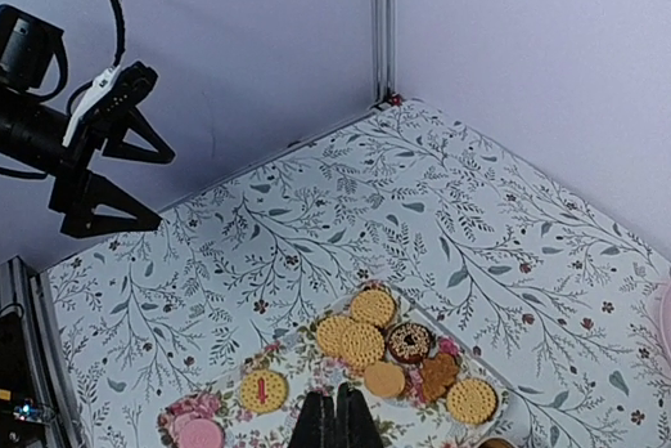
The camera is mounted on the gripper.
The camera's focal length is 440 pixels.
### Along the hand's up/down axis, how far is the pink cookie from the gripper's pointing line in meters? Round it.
0.29 m down

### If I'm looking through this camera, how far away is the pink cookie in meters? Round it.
about 0.36 m

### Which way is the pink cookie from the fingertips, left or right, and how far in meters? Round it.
0.12 m left

